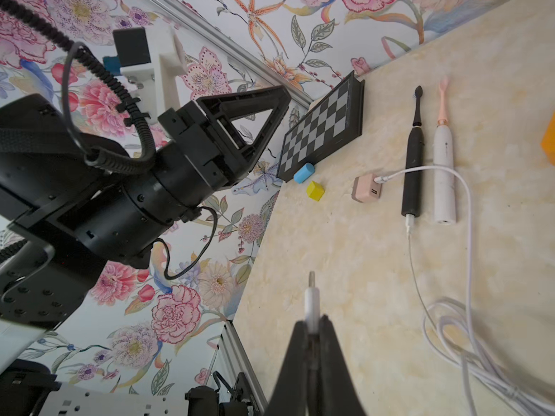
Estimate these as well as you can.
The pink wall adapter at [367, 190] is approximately 5 centimetres in width.
